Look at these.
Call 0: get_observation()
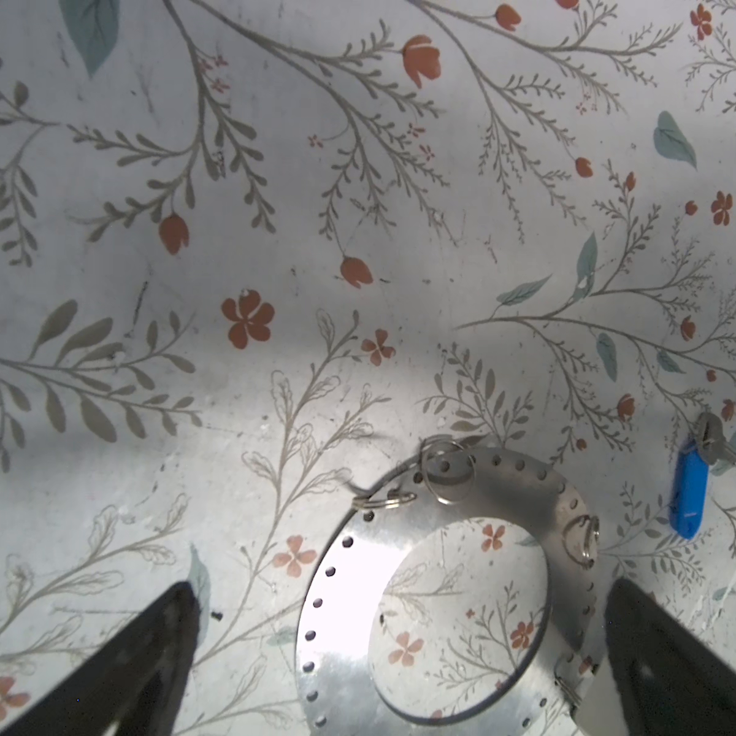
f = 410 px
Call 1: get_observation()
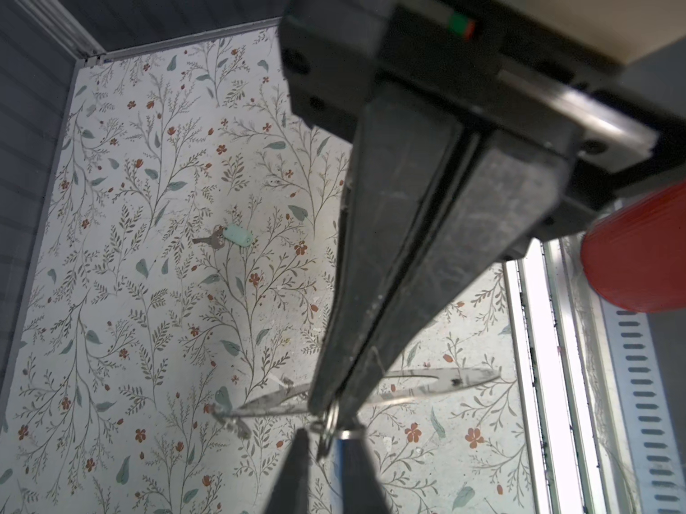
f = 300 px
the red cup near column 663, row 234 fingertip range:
13 in
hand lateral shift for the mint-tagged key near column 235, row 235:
left: 5 in
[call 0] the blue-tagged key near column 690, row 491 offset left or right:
right: 6 in
